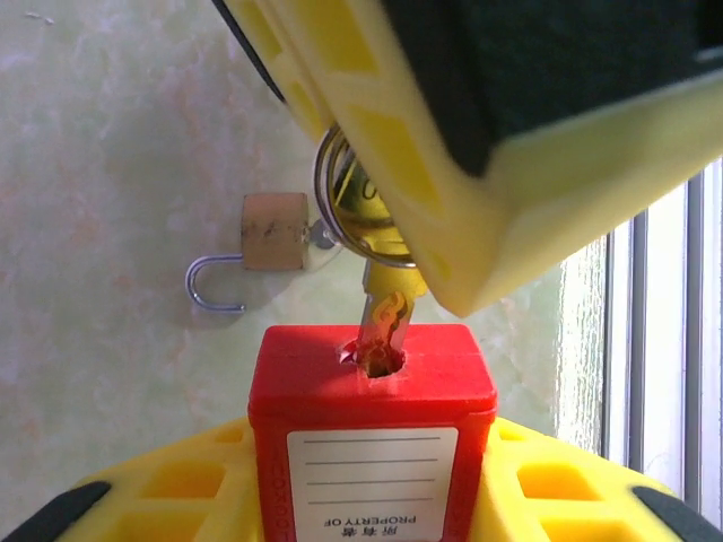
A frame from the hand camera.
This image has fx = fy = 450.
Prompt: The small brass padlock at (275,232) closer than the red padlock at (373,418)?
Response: No

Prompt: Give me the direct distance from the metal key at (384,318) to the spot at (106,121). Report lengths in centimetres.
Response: 32.9

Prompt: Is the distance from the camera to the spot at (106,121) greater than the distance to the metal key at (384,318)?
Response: Yes

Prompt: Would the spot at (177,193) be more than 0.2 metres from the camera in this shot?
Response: Yes

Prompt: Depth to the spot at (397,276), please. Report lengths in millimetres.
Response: 65

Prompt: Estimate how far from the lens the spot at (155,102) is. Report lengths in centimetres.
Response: 31.0

